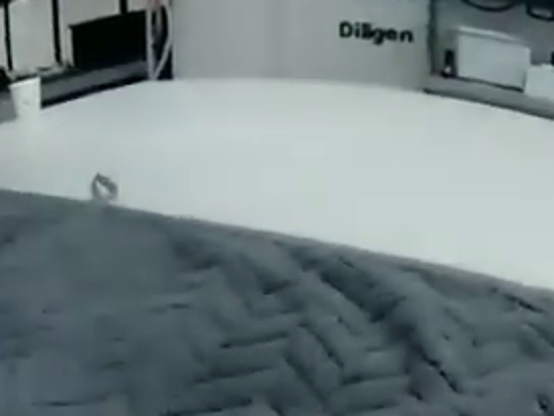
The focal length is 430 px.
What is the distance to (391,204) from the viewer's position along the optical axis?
0.974 ft

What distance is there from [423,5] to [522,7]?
607 mm

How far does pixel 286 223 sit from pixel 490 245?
130mm

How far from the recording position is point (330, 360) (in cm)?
15.1

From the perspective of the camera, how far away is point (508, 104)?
1.87m

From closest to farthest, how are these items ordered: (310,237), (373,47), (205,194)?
(310,237), (205,194), (373,47)

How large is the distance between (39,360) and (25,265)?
3.70 inches

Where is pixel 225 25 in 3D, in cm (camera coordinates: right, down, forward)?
(-34.3, -124.5, 268.5)

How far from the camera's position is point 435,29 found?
2.25 meters

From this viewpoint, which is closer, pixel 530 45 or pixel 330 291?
pixel 330 291

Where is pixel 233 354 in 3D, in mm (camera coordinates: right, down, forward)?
(-17, 56, 156)

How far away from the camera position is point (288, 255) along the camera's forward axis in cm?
22.5

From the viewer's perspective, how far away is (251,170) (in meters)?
0.37

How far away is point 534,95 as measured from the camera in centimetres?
183.1

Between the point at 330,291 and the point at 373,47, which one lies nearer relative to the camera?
the point at 330,291

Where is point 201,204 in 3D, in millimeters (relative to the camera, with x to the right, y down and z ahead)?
(-53, -3, 298)

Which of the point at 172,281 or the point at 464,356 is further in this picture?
the point at 172,281

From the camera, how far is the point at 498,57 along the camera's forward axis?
189.4cm

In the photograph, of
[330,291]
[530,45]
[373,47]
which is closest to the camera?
[330,291]

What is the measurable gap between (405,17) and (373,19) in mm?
201

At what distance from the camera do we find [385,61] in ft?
8.19

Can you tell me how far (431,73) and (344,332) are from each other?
89.07 inches

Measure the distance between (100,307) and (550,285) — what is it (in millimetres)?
237
